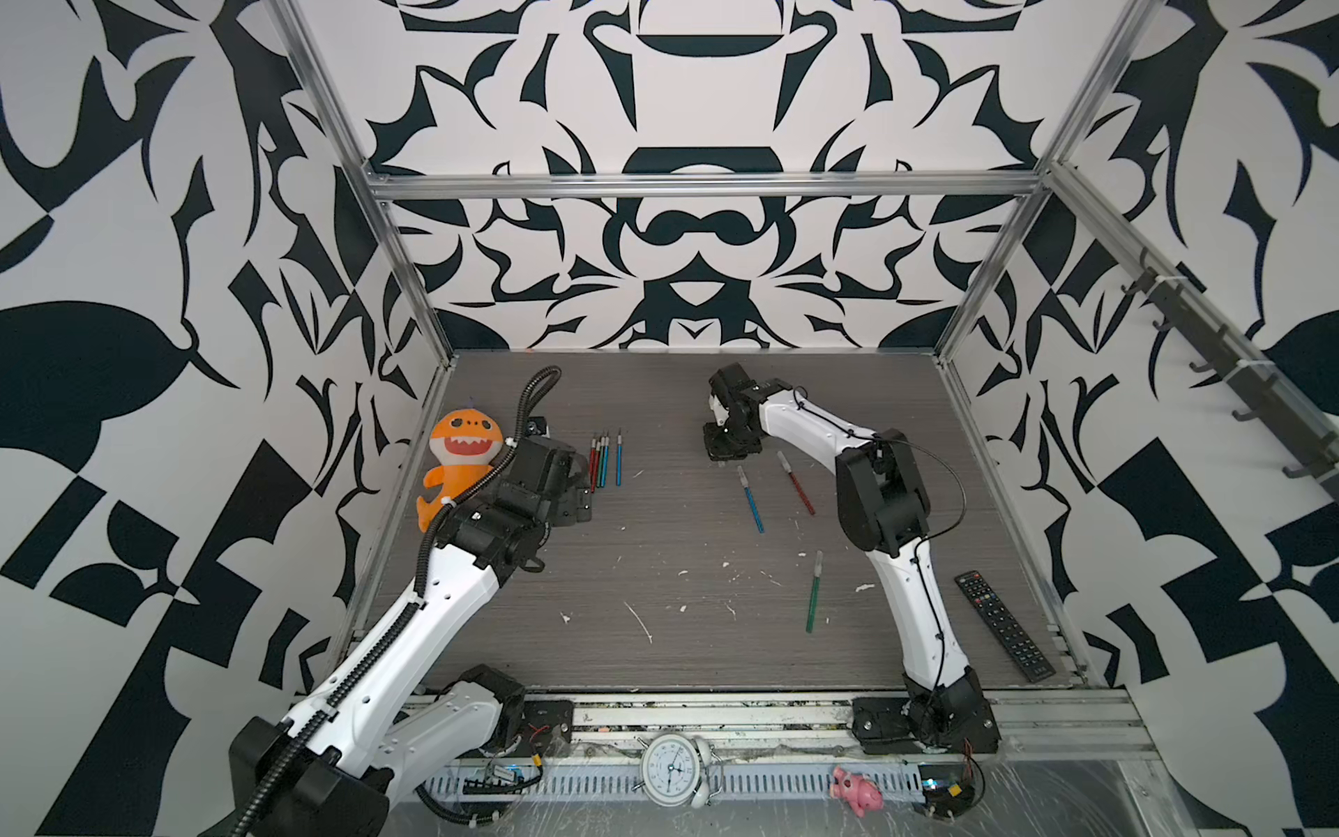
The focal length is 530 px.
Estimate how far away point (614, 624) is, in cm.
85.4
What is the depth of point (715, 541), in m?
0.94
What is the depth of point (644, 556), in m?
0.93
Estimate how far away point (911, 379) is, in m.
1.23
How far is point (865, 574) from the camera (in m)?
0.67
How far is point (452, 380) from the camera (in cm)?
121.4
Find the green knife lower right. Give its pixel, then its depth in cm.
(818, 568), 90.2 cm
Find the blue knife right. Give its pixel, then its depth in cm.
(754, 510), 98.6 cm
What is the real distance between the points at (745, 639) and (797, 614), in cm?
9.5
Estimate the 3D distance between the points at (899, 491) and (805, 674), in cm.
35.7
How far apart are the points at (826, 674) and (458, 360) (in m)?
0.99
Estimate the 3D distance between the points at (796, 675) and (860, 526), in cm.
32.7
